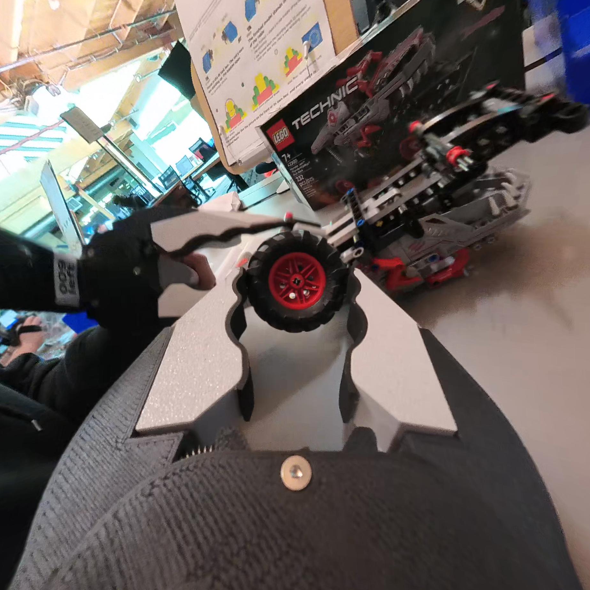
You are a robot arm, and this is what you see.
Question: distance the wheel at (297,281) and the table at (488,368)
(Unit: inches)
Answer: roughly 4.6 inches

Question: For the point at (345,69) and the table at (488,368), whose distance to the camera is larger?
Answer: the point at (345,69)

Question: Now find how far the set box at (388,118) is from the point at (345,69). (Unit: inches)
Answer: roughly 2.7 inches

Question: Let me know the depth of the wheel at (297,281). (Unit: inches)
Answer: roughly 5.5 inches

Question: In this picture, how far from the camera is the set box at (388,118)? (Unit: inches)
Answer: roughly 11.3 inches

Question: Estimate the camera's range to the point at (433,196). (Unit: inches)
Answer: roughly 5.7 inches

